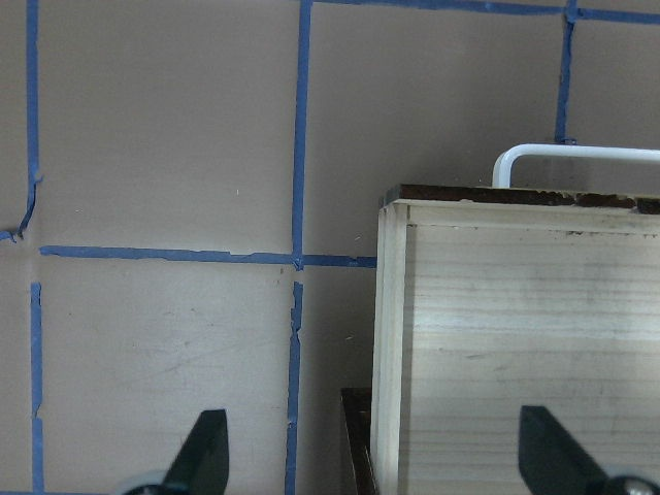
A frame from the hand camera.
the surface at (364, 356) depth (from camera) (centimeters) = 46.4
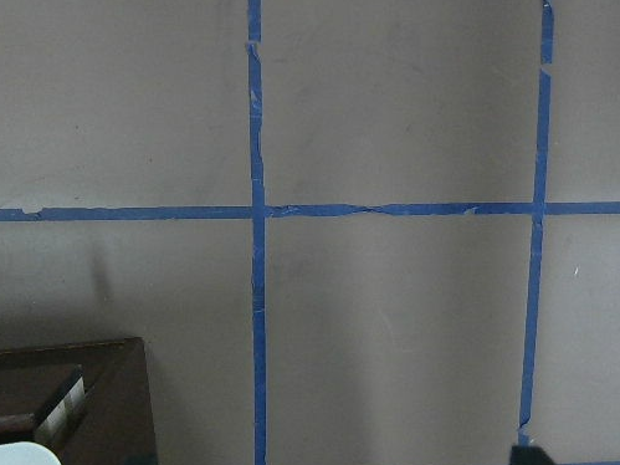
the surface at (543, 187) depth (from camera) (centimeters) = 50.0
